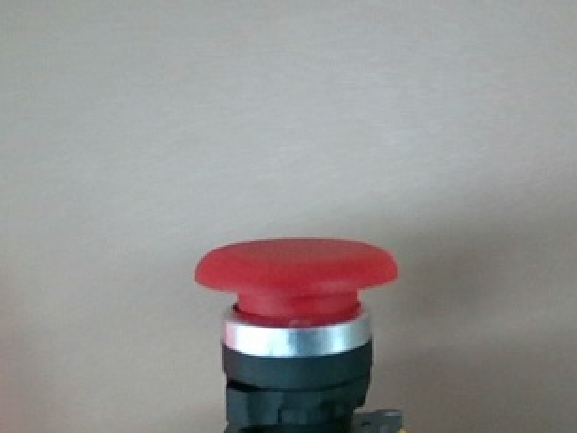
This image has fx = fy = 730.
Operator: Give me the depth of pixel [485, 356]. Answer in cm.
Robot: 26.8 centimeters
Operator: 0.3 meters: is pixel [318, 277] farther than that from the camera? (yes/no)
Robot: no
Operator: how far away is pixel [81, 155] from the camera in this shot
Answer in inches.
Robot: 11.1 inches
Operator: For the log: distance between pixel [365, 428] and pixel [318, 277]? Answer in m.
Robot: 0.039 meters
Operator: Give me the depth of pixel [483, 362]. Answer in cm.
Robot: 26.8 centimeters
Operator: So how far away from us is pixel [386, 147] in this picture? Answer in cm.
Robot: 26.9 centimeters
